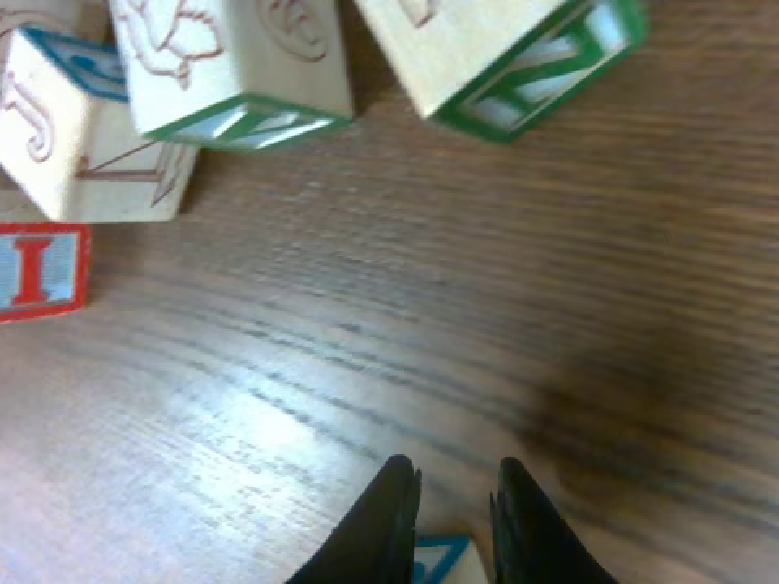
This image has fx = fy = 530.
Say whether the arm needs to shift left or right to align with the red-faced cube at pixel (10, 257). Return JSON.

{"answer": "left"}

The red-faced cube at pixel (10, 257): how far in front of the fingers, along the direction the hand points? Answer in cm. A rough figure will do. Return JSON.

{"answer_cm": 6}

